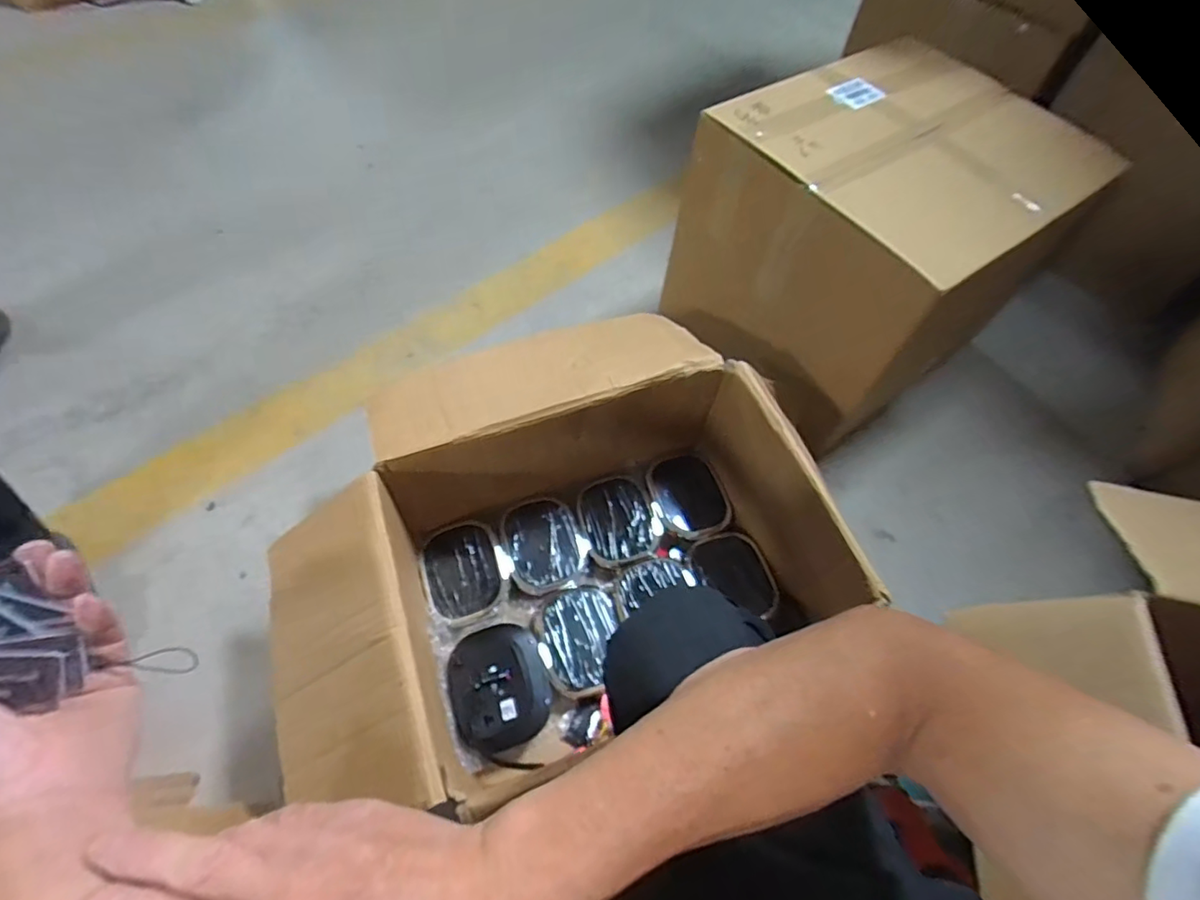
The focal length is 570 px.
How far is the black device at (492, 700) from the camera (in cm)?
68.3
